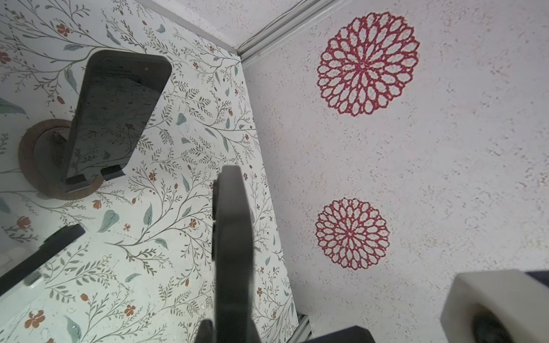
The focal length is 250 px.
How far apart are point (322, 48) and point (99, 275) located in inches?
26.08

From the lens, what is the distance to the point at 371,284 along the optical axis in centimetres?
64.6

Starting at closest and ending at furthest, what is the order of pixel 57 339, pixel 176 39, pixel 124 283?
1. pixel 57 339
2. pixel 124 283
3. pixel 176 39

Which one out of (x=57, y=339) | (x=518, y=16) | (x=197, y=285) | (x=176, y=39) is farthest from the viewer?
(x=518, y=16)

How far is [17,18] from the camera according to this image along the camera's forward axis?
256mm

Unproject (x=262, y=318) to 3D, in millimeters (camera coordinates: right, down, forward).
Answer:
(-30, 303, 530)

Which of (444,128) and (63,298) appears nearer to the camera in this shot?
(63,298)

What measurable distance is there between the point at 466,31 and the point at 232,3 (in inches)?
18.26

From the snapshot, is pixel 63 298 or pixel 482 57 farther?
pixel 482 57

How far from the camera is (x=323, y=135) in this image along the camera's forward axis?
0.687m

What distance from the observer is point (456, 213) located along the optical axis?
1.880ft

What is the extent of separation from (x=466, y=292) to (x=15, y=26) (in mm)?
448

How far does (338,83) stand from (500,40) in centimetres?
27.2

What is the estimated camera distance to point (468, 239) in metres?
0.567

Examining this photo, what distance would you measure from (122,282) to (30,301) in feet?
0.327

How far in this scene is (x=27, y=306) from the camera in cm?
20.2

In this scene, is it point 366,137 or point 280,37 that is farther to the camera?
point 280,37

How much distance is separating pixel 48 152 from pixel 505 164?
2.385 ft

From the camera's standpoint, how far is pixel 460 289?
11.1 cm

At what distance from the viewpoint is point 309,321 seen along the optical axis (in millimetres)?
716

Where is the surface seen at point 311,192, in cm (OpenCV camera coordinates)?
(9.2, 5.6, 70.5)

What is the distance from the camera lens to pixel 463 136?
22.27 inches

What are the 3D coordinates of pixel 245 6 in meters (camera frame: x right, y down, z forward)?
(-0.073, -0.361, 0.609)
